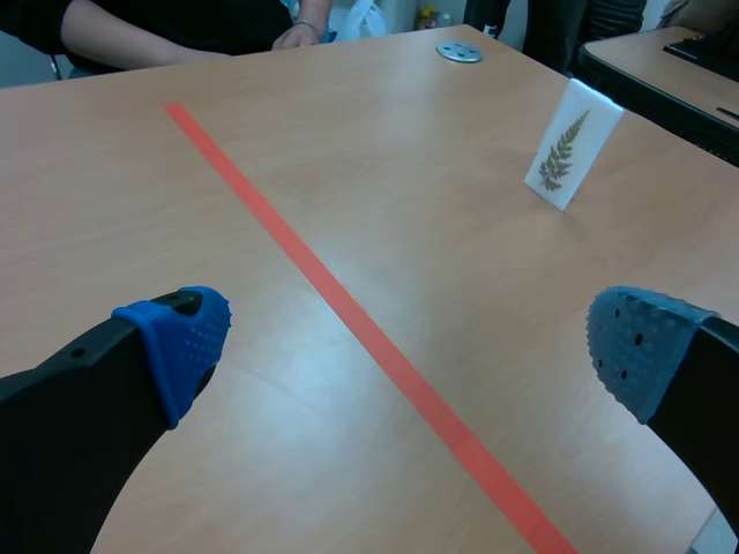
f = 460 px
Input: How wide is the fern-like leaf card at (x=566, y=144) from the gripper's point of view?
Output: 5.9 cm.
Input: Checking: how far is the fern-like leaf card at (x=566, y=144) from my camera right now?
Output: 45.1 cm.
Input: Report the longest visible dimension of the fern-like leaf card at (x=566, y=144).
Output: 11.0 cm.
